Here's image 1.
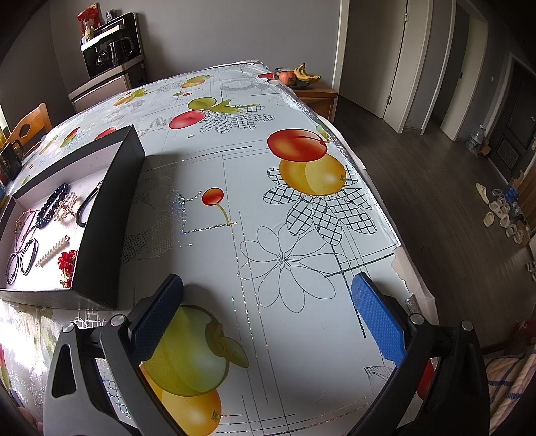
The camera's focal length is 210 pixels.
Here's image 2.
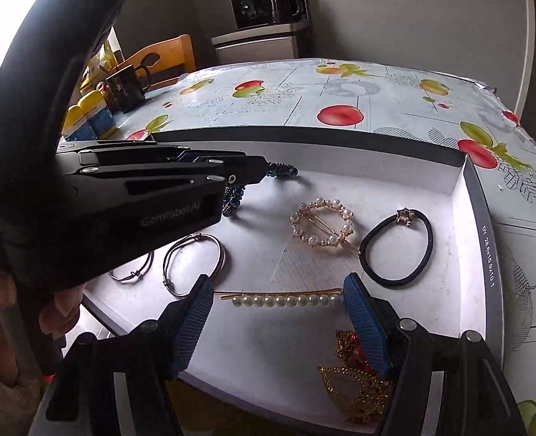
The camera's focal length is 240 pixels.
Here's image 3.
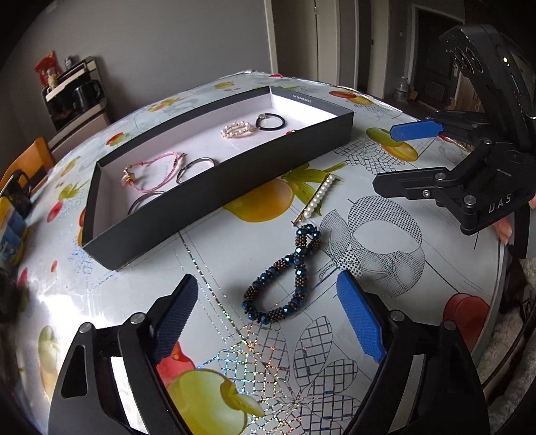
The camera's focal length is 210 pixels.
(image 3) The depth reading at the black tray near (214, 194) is sixteen centimetres.
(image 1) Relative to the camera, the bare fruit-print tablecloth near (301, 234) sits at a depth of thirteen centimetres.
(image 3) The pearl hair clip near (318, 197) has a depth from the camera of seventeen centimetres.
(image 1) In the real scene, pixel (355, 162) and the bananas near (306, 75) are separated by one hundred four centimetres, point to point.
